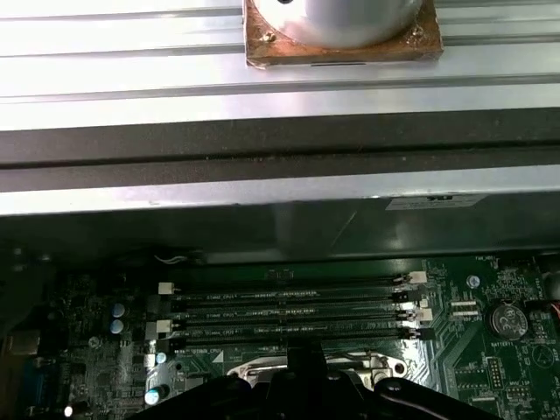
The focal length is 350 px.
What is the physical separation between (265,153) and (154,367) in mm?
176

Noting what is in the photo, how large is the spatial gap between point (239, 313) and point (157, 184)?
15.0cm

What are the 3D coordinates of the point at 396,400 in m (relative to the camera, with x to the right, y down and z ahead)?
(0.035, 0.055, 0.102)

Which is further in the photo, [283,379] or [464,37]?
[464,37]

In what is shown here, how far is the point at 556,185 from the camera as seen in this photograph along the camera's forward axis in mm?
70

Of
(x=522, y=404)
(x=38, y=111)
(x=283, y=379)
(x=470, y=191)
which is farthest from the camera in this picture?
(x=38, y=111)

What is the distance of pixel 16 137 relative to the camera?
0.235 ft

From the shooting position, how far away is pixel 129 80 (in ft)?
0.917

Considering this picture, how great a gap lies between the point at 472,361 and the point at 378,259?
0.257 feet

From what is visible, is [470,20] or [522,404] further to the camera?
[470,20]

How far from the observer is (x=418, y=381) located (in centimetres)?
19.5

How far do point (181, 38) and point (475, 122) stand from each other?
0.282 meters

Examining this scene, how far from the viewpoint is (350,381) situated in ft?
0.364

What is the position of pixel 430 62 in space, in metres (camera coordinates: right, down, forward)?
(0.123, -0.124, 0.281)

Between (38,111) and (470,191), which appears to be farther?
(38,111)

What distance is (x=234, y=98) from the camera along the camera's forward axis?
274mm

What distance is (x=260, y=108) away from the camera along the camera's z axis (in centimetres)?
27.1

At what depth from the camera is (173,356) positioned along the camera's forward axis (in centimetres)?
20.0

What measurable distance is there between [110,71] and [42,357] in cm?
21.7

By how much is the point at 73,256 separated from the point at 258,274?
0.100m

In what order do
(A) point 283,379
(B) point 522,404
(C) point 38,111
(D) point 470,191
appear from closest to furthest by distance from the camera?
(D) point 470,191
(A) point 283,379
(B) point 522,404
(C) point 38,111

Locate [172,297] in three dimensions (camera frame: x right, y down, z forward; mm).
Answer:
(-61, 47, 198)

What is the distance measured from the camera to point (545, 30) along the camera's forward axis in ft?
0.949
